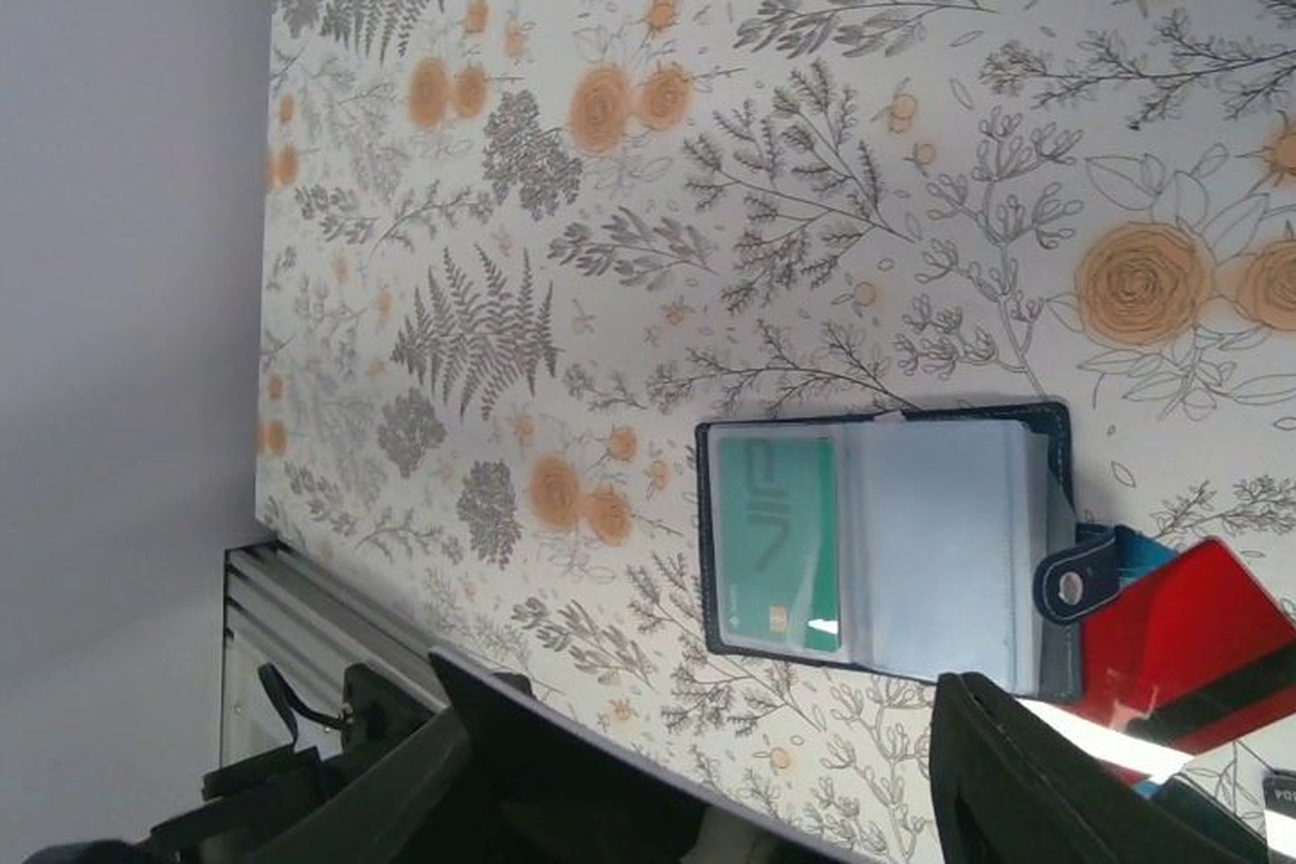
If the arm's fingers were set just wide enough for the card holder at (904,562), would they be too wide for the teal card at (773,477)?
Yes

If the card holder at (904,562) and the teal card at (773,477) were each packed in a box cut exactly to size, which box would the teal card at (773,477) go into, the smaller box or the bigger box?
The smaller box

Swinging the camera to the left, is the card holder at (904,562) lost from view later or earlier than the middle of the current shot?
Earlier

